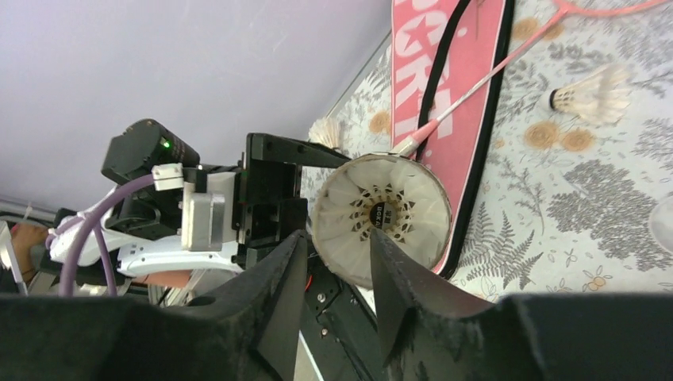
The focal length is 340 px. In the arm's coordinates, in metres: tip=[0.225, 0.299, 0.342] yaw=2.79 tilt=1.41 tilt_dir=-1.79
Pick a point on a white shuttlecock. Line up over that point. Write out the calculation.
White shuttlecock: pixel (382, 213)
Spot straight below the gripper: (539, 317)
Offset right in the picture ≈ 0.000 m
Offset up in the picture ≈ 0.023 m
Picture right, in the arm's axes = (cos(yaw), sin(yaw)) = (cos(2.79), sin(2.79)) = (-0.939, 0.344)
Picture up, in the arm's axes = (-sin(yaw), cos(yaw)) = (-0.344, -0.939)
Move = offset right × picture right + offset up × picture up = 0.000 × (-0.939, 0.344) + 0.023 × (-0.344, -0.939) = (-0.008, -0.022) m
New position = tip + move = (0.225, 0.299) + (-0.008, -0.022) = (0.217, 0.277) m
Distance to move = √((-0.008)² + (-0.022)²) = 0.023 m
Lined up before moving (within 0.02 m)? 0.023 ≥ 0.02, so no
